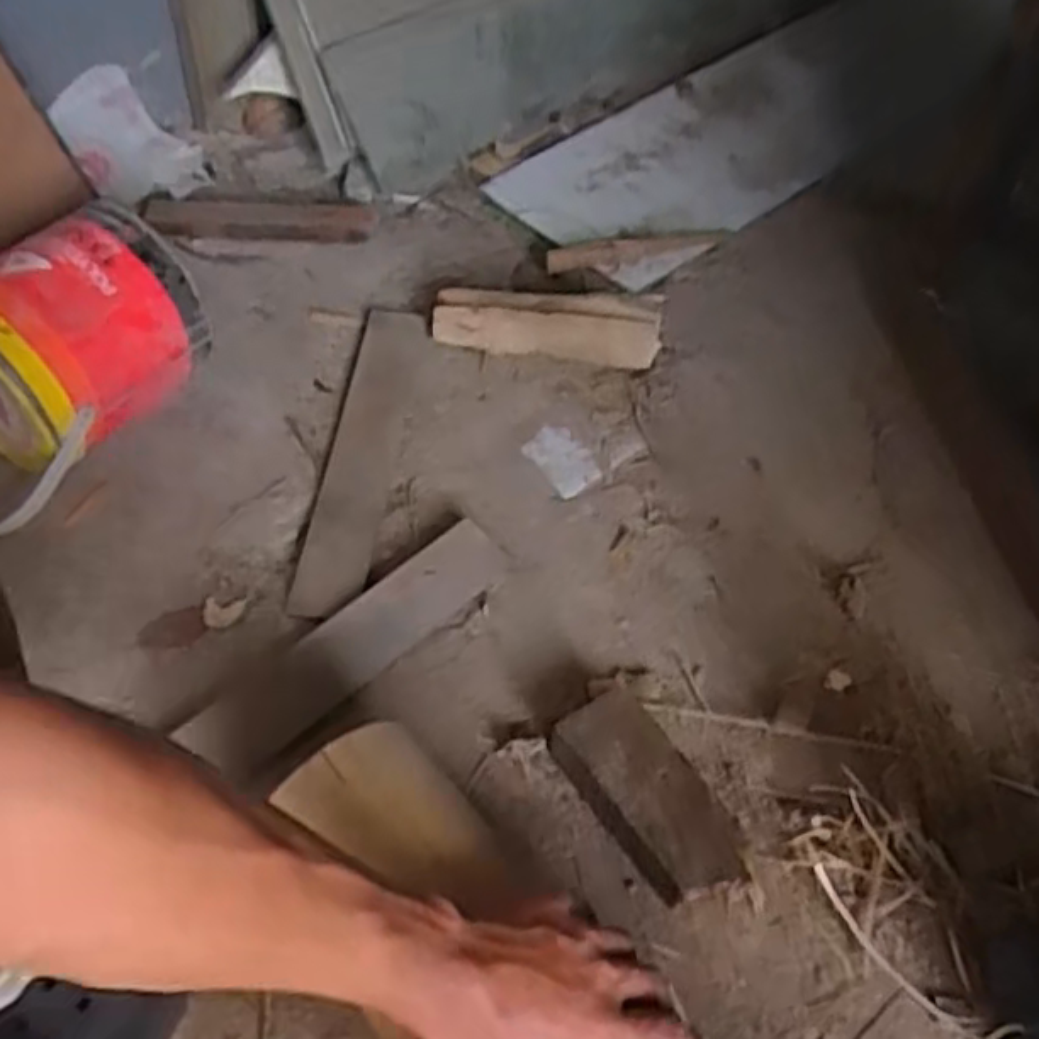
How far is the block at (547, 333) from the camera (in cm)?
92.6
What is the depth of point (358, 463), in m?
0.837
